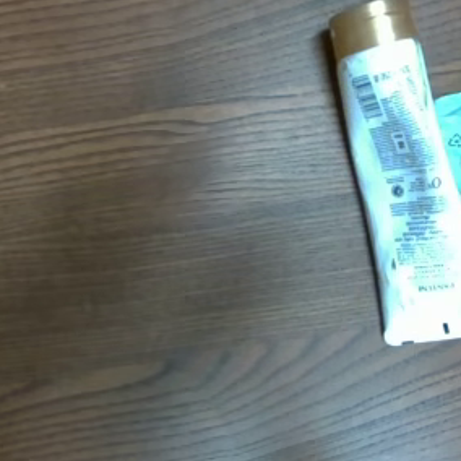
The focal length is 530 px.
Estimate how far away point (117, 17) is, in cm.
33.3
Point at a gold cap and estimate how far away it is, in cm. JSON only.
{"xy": [369, 26], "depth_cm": 29.6}
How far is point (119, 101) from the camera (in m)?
0.337
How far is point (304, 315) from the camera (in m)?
0.351
